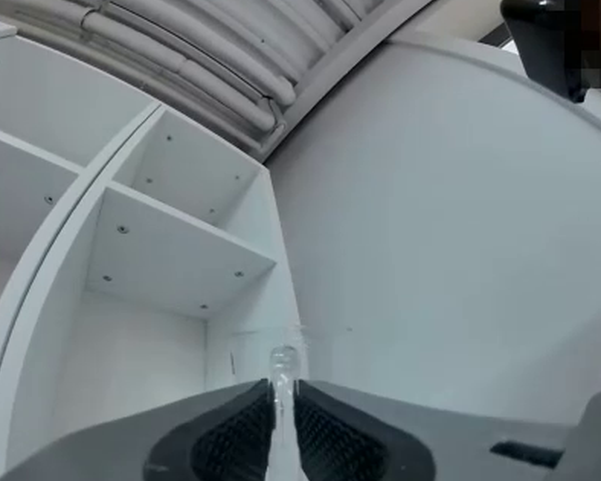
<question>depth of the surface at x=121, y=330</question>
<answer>11.9 inches</answer>
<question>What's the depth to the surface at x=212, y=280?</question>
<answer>13.9 inches</answer>
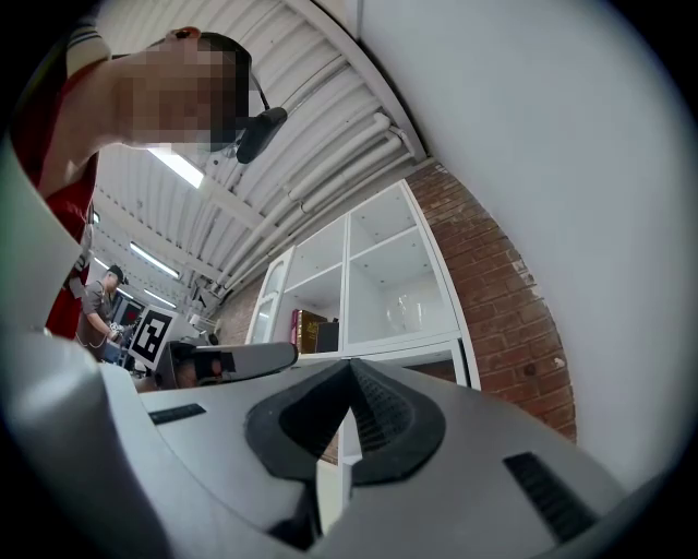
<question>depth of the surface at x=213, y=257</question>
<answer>95.0 inches</answer>
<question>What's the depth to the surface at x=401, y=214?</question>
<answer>28.9 inches</answer>
